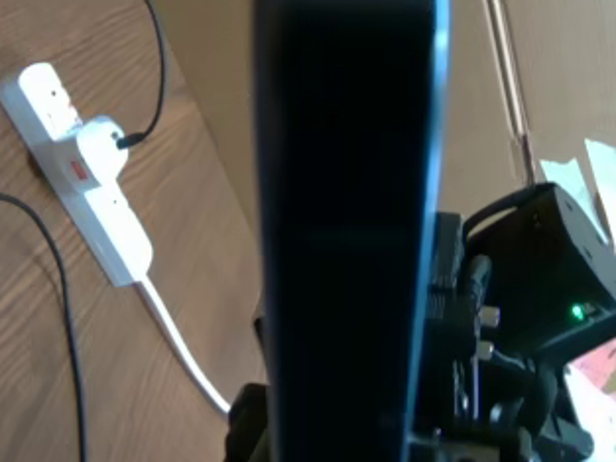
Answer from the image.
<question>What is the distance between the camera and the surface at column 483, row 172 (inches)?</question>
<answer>37.4 inches</answer>
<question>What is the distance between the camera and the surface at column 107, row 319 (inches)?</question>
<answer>22.9 inches</answer>
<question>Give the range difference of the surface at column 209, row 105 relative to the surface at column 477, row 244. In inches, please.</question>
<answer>26.7 inches</answer>
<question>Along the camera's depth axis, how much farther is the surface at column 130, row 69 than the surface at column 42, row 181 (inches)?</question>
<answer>8.3 inches</answer>
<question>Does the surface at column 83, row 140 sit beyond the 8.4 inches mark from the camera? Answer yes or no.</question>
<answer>yes</answer>
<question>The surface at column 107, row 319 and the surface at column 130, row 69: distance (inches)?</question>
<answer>12.5 inches</answer>
